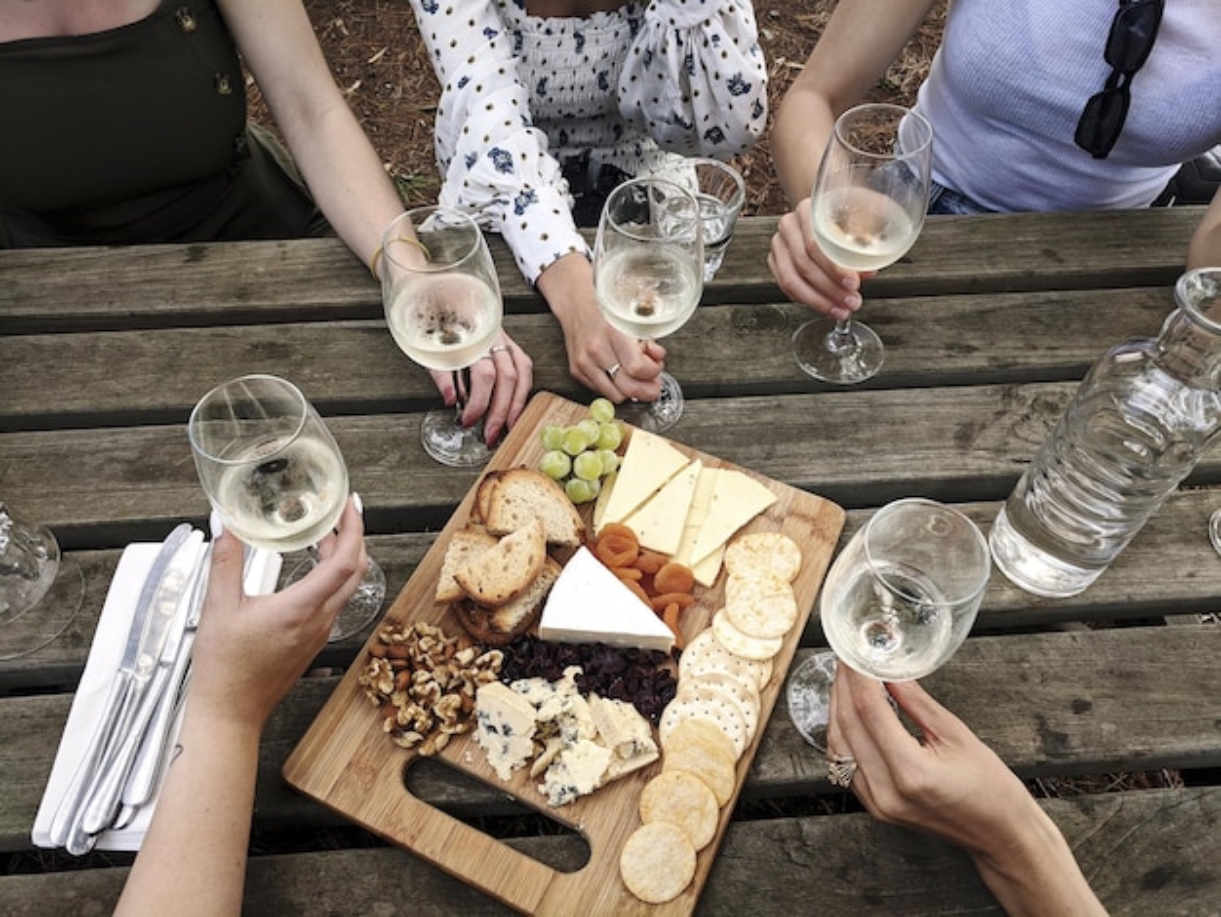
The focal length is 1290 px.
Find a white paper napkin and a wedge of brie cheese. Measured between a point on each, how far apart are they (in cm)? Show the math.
White paper napkin: at (102, 683), depth ≈ 76.3 cm
Wedge of brie cheese: at (599, 609), depth ≈ 79.2 cm
Difference in the image plane ≈ 29.6 cm
Depth difference = 79.2 - 76.3 = 2.9 cm
Distance = sqrt(difference in the image plane^2 + depth difference^2) = sqrt(29.6^2 + 2.9^2) = 29.7 cm
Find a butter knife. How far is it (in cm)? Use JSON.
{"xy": [139, 691], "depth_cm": 75.5}
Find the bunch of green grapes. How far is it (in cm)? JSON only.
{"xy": [584, 451], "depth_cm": 86.6}
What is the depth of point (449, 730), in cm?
75.7
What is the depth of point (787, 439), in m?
0.899
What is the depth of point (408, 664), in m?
0.777
